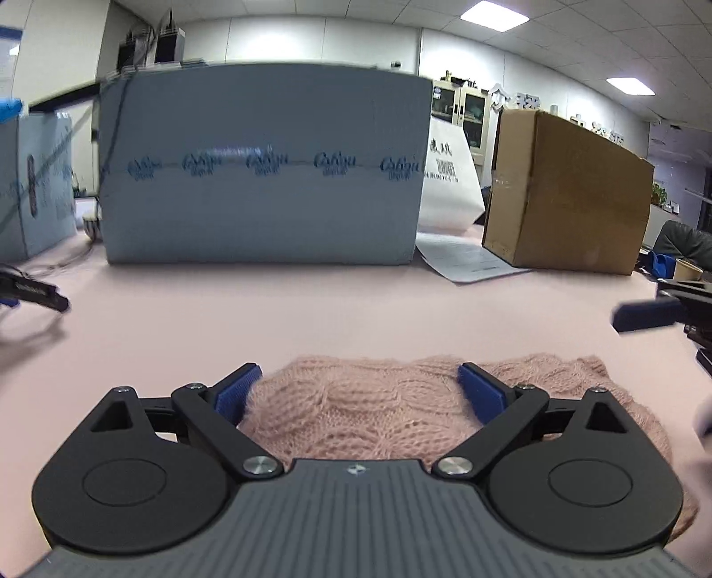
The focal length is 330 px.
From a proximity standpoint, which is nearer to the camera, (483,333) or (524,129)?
(483,333)

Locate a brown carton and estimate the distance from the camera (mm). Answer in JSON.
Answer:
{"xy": [561, 195], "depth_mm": 499}

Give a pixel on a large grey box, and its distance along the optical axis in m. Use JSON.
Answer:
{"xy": [263, 178], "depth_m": 0.406}

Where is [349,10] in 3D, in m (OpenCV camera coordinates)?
(-0.098, -3.289, 2.906)

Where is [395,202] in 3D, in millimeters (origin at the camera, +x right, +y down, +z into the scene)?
(53, -120, 452)

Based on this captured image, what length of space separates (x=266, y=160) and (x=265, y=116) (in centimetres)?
5.9

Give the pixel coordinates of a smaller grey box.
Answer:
(36, 186)

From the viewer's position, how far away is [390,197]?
447mm

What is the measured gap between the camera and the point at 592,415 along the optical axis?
2.93 inches

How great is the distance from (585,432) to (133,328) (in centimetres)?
35.0

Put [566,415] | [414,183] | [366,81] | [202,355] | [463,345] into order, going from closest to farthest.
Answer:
[566,415] → [202,355] → [463,345] → [366,81] → [414,183]

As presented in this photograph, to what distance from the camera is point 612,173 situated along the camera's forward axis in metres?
0.49

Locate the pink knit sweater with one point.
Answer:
(401, 409)

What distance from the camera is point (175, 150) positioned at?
0.37 metres

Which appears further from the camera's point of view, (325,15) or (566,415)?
(325,15)

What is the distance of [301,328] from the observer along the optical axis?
312 millimetres

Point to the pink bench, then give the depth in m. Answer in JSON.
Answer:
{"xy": [312, 311], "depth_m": 0.347}

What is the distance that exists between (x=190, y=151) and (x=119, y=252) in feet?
0.62

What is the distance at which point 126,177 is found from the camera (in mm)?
362

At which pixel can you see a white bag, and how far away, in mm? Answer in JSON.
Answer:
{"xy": [450, 186], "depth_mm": 693}

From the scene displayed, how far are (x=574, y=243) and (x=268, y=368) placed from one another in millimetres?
593

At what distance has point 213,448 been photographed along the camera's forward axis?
0.07 meters

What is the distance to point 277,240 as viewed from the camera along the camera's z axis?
1.462ft
